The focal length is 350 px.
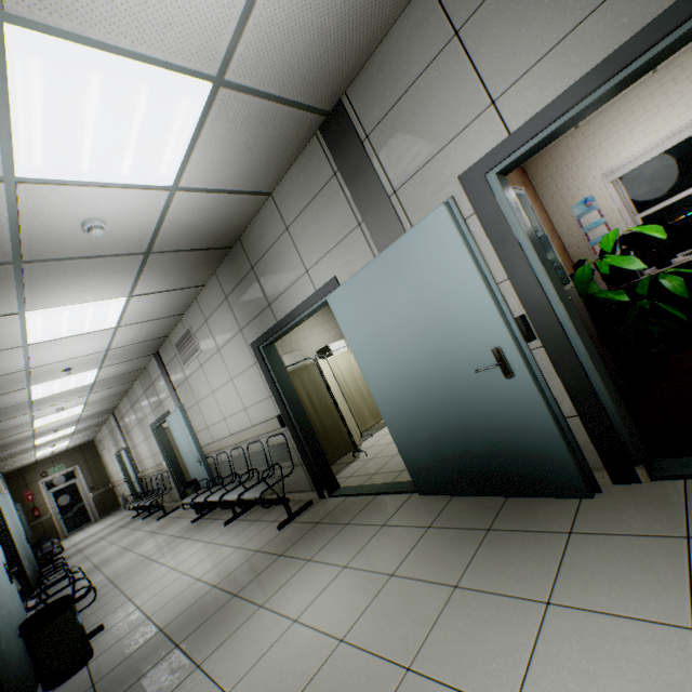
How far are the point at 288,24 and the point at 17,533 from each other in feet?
32.5

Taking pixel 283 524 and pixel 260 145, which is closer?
pixel 260 145

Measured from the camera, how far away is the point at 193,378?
20.3 feet

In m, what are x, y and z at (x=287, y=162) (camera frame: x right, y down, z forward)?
(-0.54, -1.67, 3.16)

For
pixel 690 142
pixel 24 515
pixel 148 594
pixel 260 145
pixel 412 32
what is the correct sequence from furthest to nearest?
pixel 24 515 > pixel 690 142 > pixel 148 594 > pixel 260 145 > pixel 412 32

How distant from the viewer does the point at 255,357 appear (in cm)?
455

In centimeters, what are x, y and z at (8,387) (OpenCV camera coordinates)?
(-515, 63, 527)

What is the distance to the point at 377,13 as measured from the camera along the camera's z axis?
2172mm

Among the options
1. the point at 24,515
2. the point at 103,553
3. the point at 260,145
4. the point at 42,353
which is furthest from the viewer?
the point at 24,515

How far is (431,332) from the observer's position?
254 cm

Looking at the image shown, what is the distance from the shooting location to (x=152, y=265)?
3.81m

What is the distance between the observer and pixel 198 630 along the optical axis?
2709mm

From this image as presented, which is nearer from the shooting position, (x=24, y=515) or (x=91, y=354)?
(x=91, y=354)

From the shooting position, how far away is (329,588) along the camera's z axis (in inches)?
96.9

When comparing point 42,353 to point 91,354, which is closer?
point 42,353

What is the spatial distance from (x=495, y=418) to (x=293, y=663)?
6.19 feet

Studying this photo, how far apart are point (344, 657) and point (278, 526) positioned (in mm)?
2366

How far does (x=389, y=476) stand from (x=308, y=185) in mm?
3254

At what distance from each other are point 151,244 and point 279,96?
193 centimetres

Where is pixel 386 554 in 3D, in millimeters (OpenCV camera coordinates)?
(299, 1534, 2551)

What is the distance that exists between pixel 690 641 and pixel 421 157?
2.74 meters

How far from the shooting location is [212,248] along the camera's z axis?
4.05 meters

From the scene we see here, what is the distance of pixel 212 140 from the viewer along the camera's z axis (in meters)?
2.54
